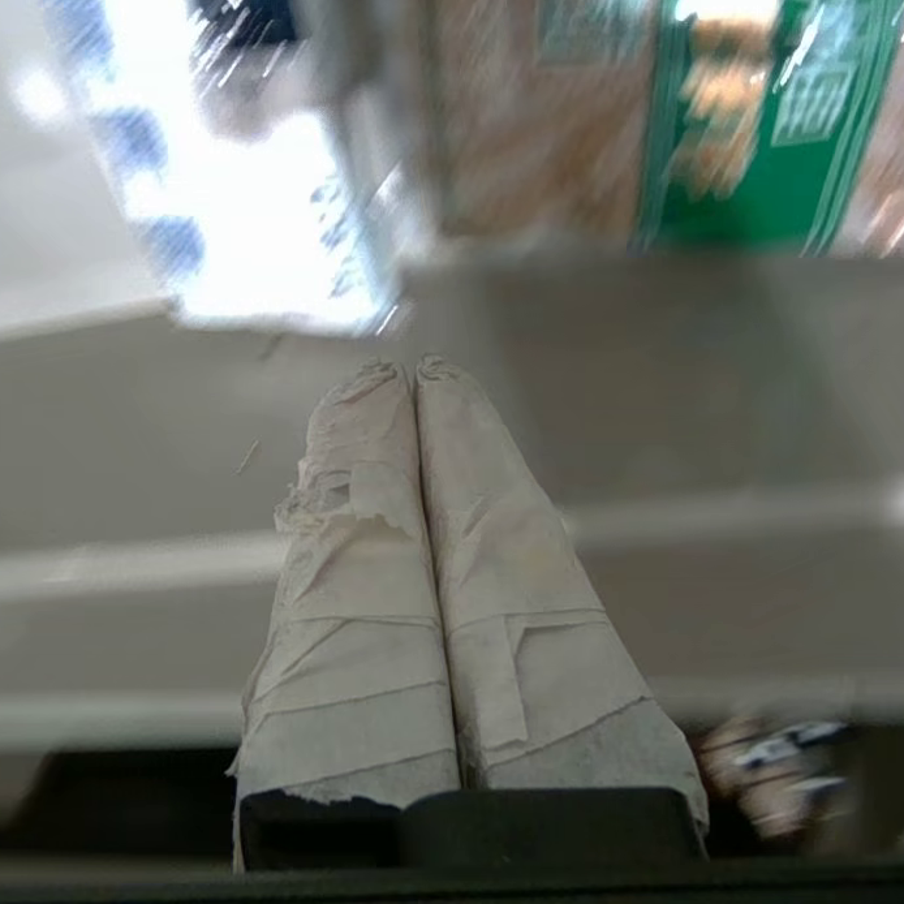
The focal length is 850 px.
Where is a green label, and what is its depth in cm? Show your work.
Location: (778, 33)
Endpoints: (653, 94), (875, 114)
Apparent size = √((875 - 653)² + (114 - 94)²) = 223 px
Actual size ≈ 6.9 cm
Distance = focal length × actual size / apparent size = 850 × 6.9 / 223 = 26.3 cm
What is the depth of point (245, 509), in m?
0.33
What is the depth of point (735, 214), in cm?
29.4
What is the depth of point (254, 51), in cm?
26.5
